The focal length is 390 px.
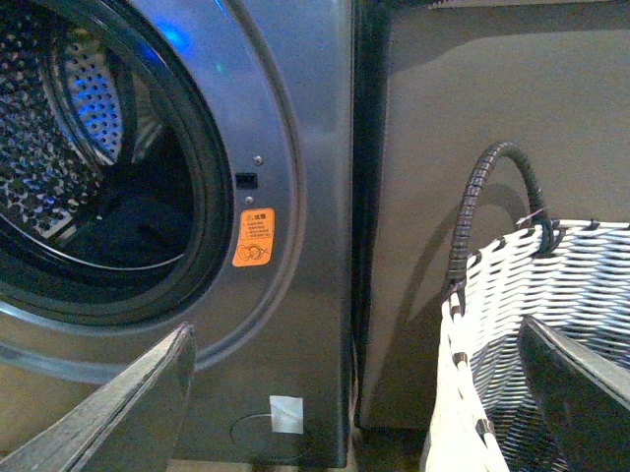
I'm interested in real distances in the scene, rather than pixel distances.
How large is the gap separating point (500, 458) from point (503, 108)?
0.807 feet

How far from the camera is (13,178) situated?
67.4 centimetres

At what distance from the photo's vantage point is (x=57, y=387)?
494mm

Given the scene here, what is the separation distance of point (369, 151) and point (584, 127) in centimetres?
16.5

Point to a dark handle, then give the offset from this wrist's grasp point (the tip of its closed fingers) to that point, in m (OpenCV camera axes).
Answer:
[475, 187], offset (0.092, -0.056, 0.142)

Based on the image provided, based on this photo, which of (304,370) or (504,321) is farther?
(304,370)

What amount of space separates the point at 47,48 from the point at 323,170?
0.68m

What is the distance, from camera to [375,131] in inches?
12.93

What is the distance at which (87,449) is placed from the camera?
0.201 ft

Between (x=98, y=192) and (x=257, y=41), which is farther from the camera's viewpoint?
(x=98, y=192)

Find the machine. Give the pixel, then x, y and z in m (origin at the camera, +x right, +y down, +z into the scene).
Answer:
(296, 247), at (-0.017, 0.006, 0.352)

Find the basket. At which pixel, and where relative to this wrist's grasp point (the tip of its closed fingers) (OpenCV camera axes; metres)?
[504,310], offset (0.162, 0.040, 0.251)

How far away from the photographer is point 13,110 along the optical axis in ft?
2.19

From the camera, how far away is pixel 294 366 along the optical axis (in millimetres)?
427

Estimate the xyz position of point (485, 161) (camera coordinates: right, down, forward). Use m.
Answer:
(0.109, -0.050, 0.249)

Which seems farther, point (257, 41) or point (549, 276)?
point (549, 276)

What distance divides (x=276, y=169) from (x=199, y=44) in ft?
0.34

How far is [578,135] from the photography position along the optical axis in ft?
0.99

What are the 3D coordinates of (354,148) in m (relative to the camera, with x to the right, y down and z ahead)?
(0.035, -0.082, 0.352)

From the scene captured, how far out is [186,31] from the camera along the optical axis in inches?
10.68
